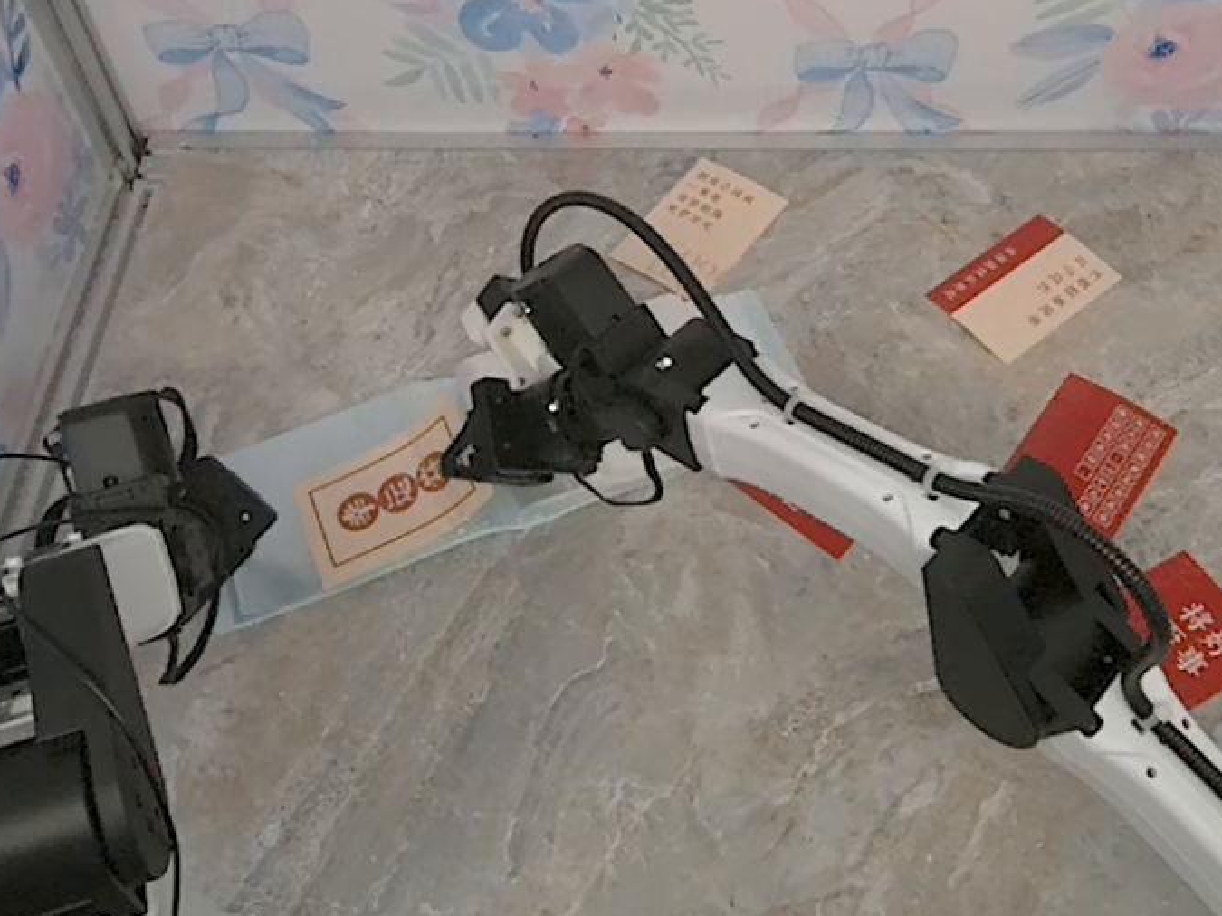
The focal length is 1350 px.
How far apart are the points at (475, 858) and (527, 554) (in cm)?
21.0
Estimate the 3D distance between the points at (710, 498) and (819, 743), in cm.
19.7
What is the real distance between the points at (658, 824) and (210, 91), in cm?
76.2
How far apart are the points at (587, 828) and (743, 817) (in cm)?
9.9
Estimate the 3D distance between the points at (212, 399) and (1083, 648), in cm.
69.2
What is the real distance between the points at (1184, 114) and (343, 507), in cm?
83.0
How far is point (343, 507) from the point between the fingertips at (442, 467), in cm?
8.0
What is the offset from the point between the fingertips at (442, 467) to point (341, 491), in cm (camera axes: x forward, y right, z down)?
1.3, -7.7, 1.9
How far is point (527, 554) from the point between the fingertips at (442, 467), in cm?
8.9
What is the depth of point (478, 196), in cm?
119.9
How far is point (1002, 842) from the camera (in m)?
0.850
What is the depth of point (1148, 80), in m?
1.217
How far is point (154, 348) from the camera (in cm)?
109.8
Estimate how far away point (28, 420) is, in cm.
110.5
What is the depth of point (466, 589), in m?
0.958
